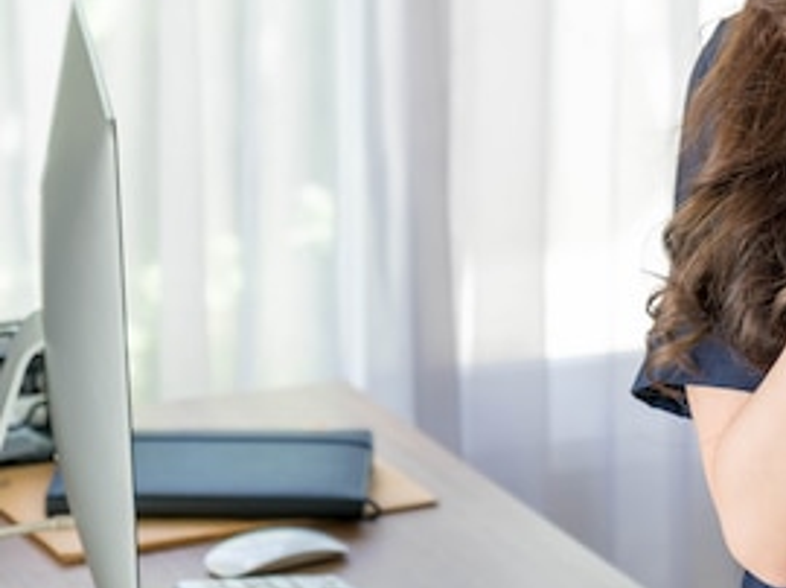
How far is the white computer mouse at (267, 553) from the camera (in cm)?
209.0
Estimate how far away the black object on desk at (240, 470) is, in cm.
224.8
